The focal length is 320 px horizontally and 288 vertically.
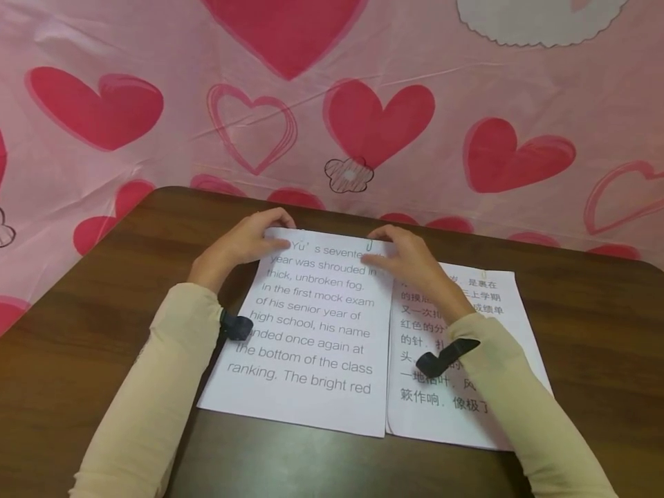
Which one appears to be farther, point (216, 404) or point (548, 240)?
point (548, 240)

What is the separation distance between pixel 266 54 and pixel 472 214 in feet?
1.441

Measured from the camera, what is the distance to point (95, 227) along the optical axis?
1.756ft

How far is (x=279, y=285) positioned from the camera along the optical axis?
1.611 feet

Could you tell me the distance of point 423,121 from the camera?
0.468m

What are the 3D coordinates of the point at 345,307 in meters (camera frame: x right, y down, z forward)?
(0.021, 0.096, 0.472)

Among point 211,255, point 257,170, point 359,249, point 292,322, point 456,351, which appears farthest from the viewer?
point 257,170

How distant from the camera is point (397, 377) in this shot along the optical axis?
405 millimetres

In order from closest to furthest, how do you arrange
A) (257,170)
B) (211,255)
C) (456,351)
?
(456,351), (211,255), (257,170)

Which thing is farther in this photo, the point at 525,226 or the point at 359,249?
the point at 525,226

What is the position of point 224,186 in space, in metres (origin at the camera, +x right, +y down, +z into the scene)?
(-0.208, -0.134, 0.626)

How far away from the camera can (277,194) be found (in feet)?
2.055

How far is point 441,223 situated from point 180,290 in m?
0.475

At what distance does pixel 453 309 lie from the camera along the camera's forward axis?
1.270ft

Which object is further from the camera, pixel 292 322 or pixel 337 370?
pixel 292 322

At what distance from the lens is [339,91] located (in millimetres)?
452

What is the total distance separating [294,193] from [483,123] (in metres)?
0.344

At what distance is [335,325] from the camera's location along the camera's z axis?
0.452m

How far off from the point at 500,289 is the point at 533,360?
132mm

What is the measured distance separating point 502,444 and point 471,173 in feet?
1.376

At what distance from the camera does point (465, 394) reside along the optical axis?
397mm

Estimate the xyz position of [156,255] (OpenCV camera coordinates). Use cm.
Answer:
(-27.5, 1.2, 51.4)

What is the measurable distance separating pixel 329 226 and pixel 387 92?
267 mm
